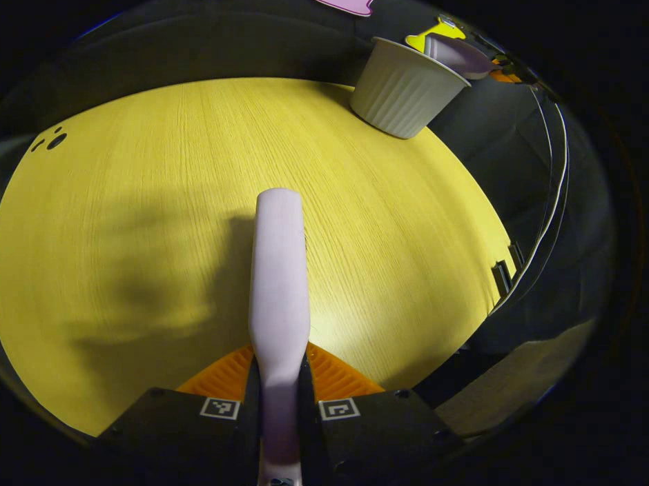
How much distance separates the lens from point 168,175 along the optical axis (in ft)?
0.58

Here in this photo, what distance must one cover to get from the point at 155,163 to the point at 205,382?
242mm

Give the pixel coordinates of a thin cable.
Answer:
(547, 200)

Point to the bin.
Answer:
(403, 87)

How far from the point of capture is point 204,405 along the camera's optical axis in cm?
5.3

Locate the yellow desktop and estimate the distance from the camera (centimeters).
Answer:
[147,200], 16.0 centimeters

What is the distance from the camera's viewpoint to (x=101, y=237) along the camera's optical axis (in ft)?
0.42

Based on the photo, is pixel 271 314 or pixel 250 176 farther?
pixel 250 176

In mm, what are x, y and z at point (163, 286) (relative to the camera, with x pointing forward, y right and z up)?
(144, -132, -42)

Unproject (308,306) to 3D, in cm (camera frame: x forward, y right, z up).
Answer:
(11.3, -0.8, -3.8)

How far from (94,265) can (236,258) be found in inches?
5.73

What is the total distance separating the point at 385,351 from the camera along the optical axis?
0.20m

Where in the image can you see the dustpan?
[458, 53]

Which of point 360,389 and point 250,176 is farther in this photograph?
point 250,176

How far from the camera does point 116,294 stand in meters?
0.12

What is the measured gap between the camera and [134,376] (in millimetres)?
101

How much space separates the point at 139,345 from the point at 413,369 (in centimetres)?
28.7

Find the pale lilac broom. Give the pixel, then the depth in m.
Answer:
(278, 268), 0.114 m

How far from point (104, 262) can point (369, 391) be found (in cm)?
23.5

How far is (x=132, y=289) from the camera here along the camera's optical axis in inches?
5.14

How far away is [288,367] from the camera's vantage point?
94mm

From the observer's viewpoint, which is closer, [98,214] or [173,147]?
[98,214]
